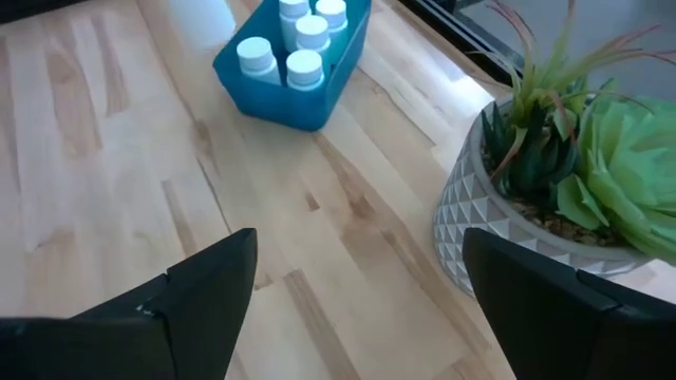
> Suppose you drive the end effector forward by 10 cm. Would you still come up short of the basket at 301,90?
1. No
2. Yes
2
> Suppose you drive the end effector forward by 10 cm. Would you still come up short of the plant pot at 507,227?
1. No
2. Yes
1
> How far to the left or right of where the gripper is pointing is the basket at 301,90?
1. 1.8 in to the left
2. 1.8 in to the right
1
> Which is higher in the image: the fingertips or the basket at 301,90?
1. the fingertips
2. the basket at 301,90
2
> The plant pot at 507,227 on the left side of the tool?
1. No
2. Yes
1
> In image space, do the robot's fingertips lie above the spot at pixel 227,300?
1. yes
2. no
1
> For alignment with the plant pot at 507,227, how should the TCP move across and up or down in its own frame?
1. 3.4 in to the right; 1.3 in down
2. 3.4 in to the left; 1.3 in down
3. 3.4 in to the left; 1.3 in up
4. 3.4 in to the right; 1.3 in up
1
